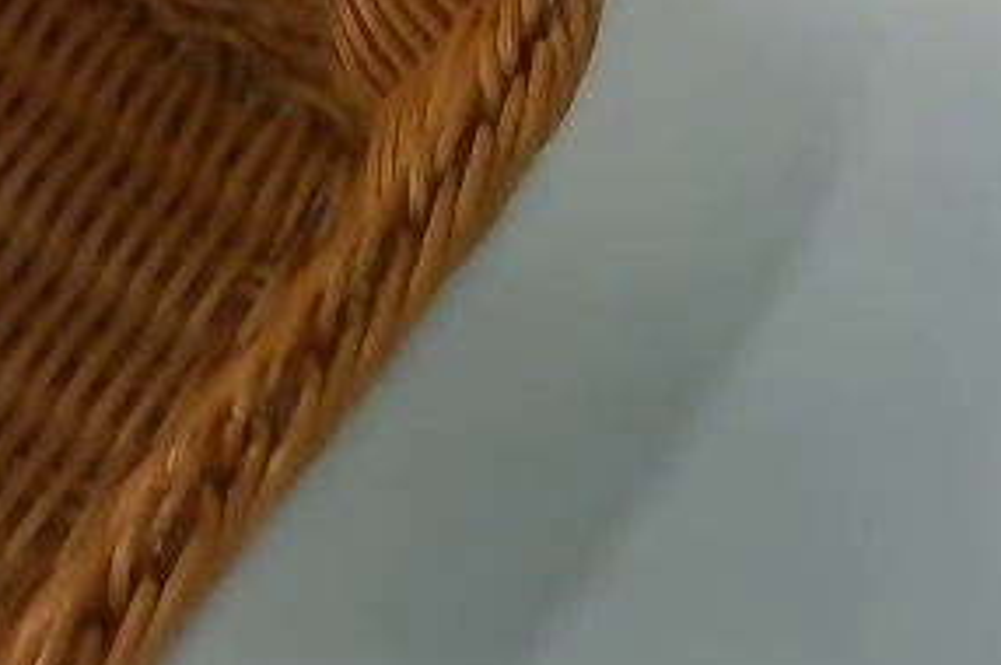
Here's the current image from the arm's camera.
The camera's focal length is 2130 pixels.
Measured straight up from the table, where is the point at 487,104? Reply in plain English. Measured up from the table, the point at 487,104 is at 0.063 m.
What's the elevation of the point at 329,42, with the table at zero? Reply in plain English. The point at 329,42 is 0.022 m above the table.
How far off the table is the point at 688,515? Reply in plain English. Measured up from the table, the point at 688,515 is at 0.000 m.
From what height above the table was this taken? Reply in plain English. The camera is 0.331 m above the table.
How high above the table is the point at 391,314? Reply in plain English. Measured up from the table, the point at 391,314 is at 0.062 m.
